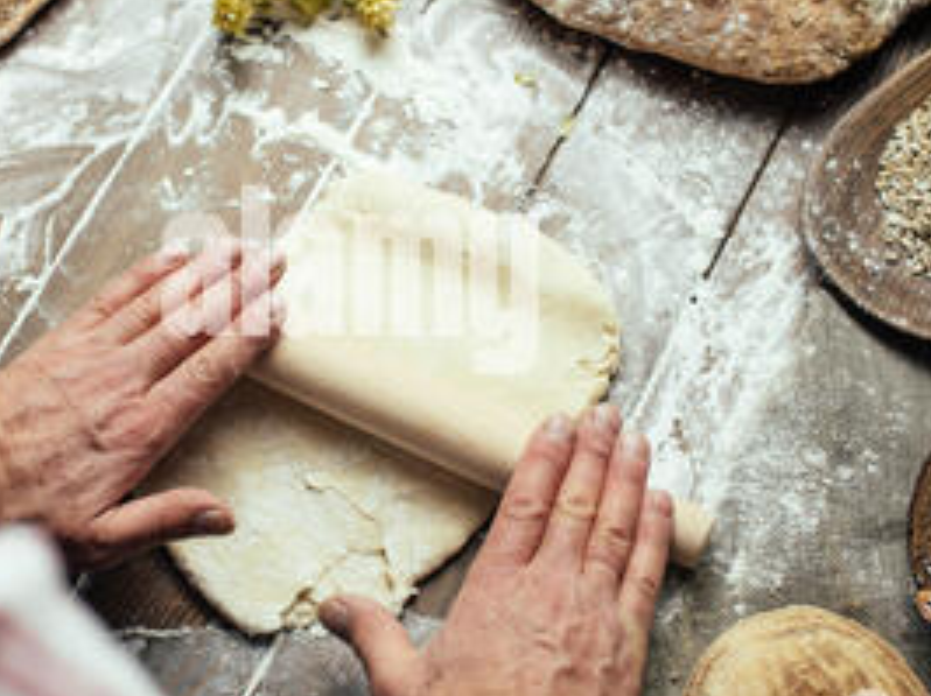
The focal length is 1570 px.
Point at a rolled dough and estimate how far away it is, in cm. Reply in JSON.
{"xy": [390, 400], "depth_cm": 69.8}
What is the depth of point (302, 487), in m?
0.724
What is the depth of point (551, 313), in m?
0.739
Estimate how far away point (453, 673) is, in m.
0.649
